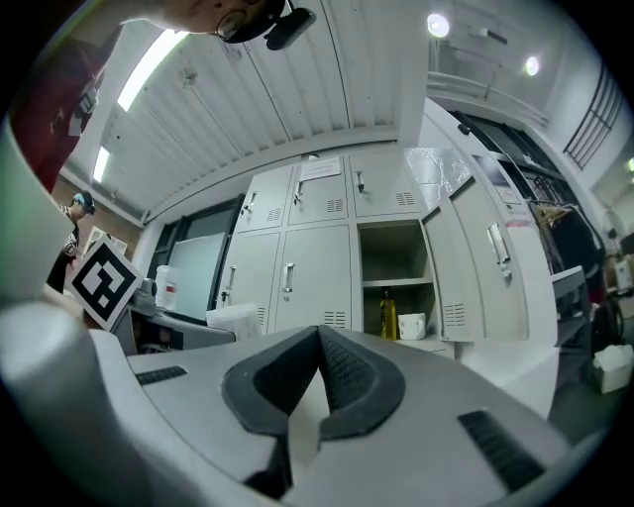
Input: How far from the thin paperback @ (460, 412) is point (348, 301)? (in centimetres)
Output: not in view
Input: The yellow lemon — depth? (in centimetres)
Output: not in frame
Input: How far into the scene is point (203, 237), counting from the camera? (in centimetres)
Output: 205.8 cm
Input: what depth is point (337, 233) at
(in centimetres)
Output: 56.3 cm
